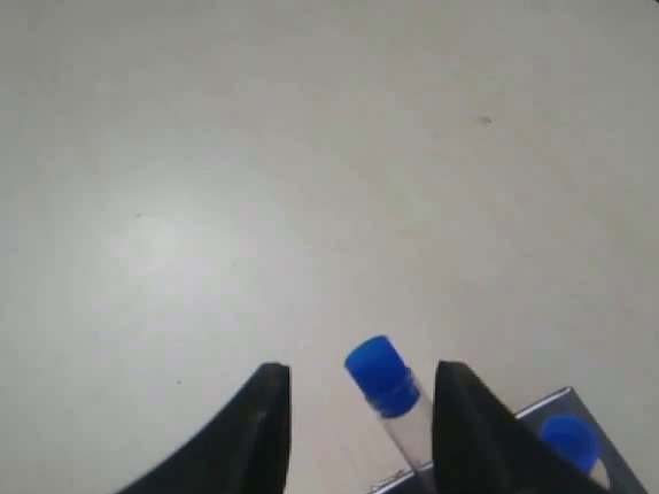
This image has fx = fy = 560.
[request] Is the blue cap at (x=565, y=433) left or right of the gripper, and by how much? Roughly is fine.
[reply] 0.04 m to the right
